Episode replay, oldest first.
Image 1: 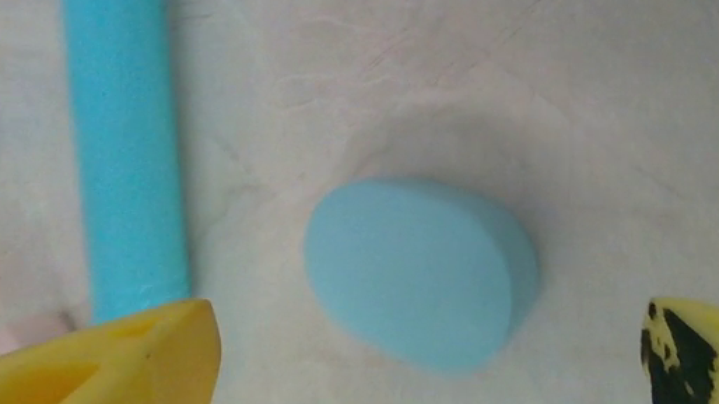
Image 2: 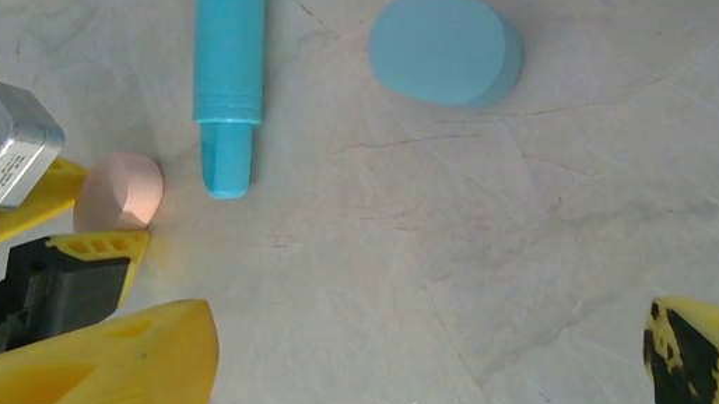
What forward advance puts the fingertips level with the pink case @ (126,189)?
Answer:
18.2 cm
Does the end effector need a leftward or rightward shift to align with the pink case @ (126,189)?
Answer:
left
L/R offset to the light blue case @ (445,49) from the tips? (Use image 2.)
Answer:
0.7 cm right
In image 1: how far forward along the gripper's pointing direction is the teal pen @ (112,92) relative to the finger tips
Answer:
10.1 cm
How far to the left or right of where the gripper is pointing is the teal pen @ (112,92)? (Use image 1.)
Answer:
10.6 cm left
